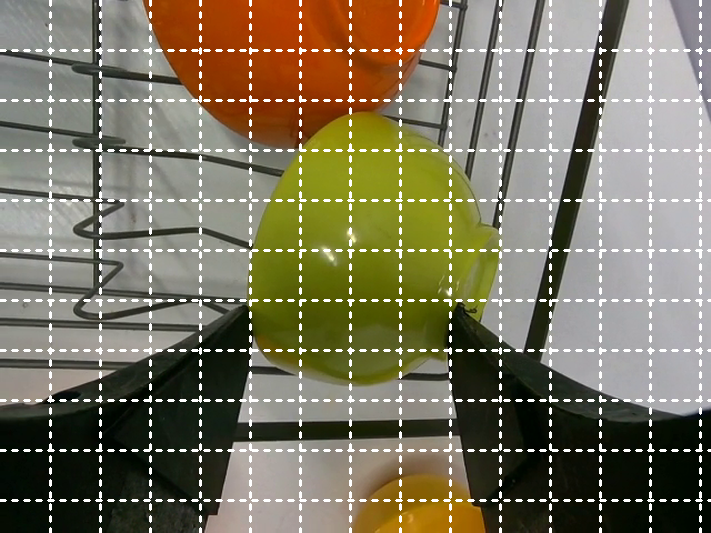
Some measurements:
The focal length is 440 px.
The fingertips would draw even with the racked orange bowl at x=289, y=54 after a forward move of 2 inches.
